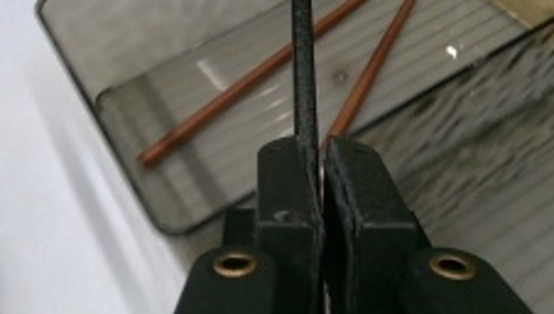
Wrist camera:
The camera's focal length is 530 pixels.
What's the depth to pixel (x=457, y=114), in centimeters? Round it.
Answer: ~24 cm
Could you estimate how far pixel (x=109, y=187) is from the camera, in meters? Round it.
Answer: ~0.28 m
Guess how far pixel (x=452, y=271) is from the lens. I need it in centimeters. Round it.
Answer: ~7 cm
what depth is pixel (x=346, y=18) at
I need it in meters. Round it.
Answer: ~0.33 m
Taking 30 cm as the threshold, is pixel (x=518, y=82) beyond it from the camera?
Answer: Nope
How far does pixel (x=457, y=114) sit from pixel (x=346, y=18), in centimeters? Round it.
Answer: ~12 cm
